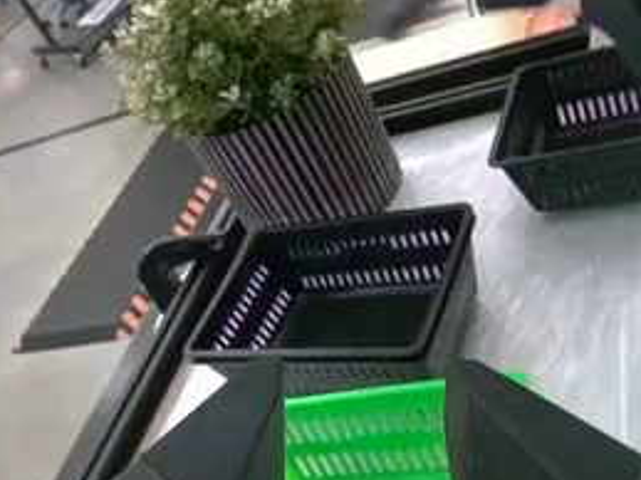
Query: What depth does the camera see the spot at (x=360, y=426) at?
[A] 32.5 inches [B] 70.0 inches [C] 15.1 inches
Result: C
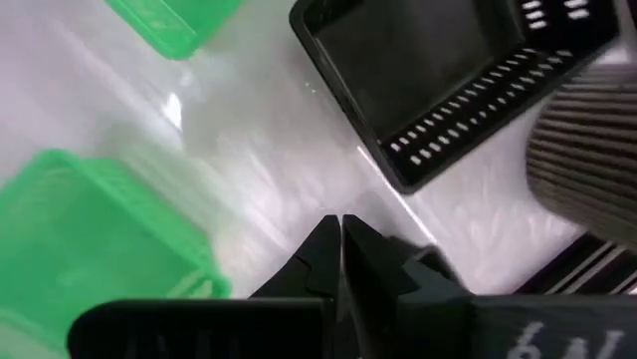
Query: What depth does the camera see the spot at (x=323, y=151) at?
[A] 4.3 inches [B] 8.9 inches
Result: B
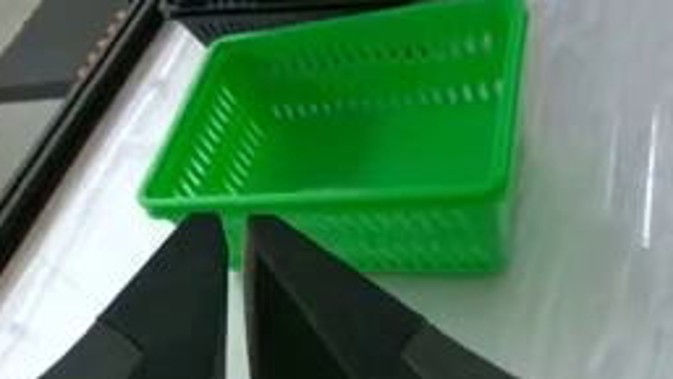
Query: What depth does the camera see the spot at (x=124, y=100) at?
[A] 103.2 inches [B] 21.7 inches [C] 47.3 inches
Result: B
